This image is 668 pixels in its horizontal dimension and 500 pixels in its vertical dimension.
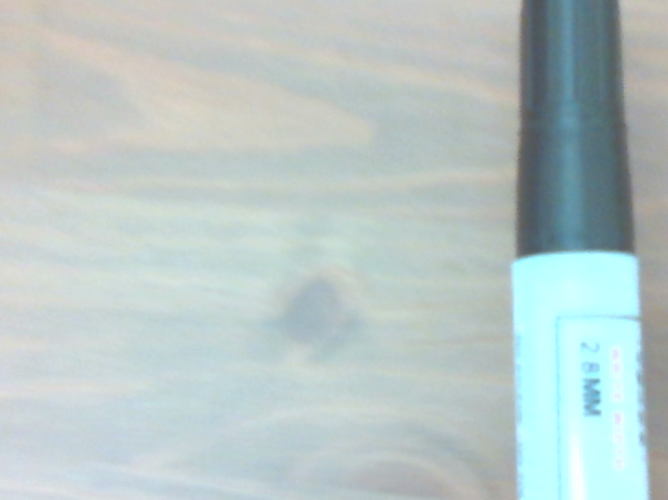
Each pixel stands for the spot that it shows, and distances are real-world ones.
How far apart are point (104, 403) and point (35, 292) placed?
2.2 centimetres

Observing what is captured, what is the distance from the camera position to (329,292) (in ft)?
0.61

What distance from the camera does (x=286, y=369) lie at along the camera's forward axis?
0.19 meters

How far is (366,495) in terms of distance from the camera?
18.4cm

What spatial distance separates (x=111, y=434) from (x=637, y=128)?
0.333 feet

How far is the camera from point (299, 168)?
0.19 meters

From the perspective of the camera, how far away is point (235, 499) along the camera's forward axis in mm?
185

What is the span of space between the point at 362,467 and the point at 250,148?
5.7cm

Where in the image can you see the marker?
(574, 397)

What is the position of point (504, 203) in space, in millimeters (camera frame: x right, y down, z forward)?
(28, -8, 187)

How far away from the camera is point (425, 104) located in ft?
0.62

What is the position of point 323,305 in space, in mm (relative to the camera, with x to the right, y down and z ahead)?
(-2, 9, 187)

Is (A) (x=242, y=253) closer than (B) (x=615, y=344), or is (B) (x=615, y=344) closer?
(B) (x=615, y=344)

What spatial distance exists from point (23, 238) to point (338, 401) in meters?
0.06

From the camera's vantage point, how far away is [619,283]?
141 millimetres

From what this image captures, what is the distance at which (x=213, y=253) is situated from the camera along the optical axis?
0.617 feet

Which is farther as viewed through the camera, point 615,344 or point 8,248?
point 8,248
